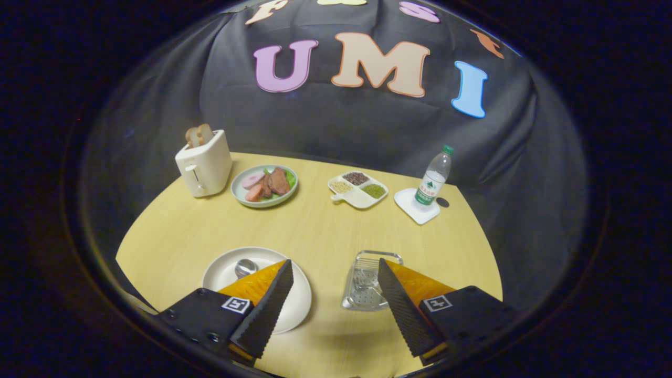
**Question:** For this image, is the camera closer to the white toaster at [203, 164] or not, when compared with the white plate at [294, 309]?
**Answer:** no

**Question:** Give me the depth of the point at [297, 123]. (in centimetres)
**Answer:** About 63 centimetres.

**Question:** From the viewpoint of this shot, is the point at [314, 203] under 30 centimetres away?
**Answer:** no

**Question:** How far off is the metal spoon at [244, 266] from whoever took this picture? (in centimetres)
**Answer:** 27 centimetres from the camera.

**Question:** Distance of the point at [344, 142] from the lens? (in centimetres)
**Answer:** Approximately 65 centimetres.

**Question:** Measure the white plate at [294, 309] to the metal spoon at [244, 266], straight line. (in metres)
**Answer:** It's about 0.13 metres.

